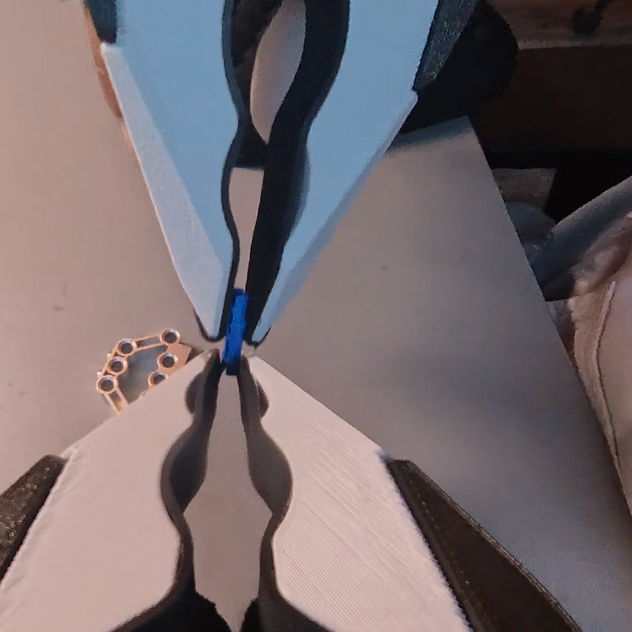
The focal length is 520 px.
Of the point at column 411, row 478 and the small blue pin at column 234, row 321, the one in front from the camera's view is the point at column 411, row 478.
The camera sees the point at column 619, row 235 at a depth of 29 cm.
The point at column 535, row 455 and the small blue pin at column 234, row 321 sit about 12 cm from each other.
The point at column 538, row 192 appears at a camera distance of 40 cm.
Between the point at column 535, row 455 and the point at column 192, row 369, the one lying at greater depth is the point at column 535, row 455.
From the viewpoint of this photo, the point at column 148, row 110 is 10 cm away.
